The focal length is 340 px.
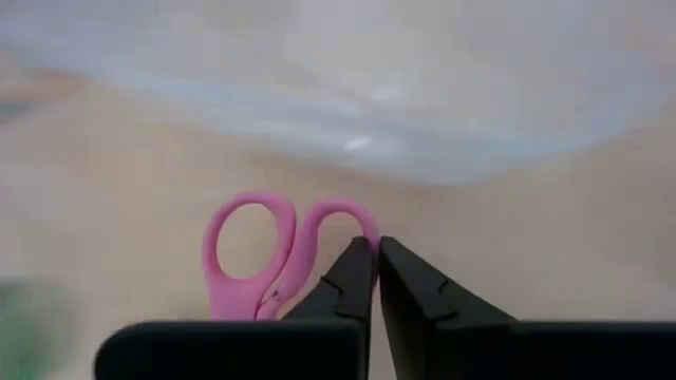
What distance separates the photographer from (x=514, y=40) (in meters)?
0.155

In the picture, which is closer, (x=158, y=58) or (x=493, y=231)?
(x=493, y=231)

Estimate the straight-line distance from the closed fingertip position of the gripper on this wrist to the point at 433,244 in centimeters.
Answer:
4.7

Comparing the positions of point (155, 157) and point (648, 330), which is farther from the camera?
point (155, 157)

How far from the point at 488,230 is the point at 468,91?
0.063m

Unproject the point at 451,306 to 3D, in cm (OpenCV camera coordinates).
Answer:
(2.0, 2.1, 6.3)

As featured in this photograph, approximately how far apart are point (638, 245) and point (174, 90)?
0.223 meters

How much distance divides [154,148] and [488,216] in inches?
6.53

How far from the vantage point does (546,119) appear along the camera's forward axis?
5.76 inches

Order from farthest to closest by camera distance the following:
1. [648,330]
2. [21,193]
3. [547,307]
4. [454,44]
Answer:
[21,193]
[454,44]
[547,307]
[648,330]

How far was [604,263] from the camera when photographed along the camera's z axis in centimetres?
13.3

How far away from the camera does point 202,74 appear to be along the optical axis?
18.0 cm

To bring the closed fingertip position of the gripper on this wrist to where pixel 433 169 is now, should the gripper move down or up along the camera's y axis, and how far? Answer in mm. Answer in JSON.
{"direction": "up", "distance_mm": 28}

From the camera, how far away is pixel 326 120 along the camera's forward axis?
6.42 inches

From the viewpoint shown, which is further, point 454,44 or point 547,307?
point 454,44

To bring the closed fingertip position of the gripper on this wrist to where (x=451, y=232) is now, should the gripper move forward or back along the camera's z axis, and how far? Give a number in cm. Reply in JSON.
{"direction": "forward", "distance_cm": 3.6}

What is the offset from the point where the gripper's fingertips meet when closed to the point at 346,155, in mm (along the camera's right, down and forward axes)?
(-7, -35, 50)

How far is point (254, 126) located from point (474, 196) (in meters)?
0.109

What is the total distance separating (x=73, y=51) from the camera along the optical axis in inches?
7.80

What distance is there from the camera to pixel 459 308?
0.062m

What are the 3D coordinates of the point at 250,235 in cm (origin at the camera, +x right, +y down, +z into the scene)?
(-4.1, 2.1, 16.0)

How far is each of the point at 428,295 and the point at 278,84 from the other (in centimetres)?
13.5

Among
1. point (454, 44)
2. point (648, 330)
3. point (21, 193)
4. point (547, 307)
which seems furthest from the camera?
point (21, 193)

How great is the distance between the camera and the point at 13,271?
7.03 inches

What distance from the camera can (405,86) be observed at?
0.160 meters

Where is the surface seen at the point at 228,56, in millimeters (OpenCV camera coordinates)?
(-58, -71, 179)
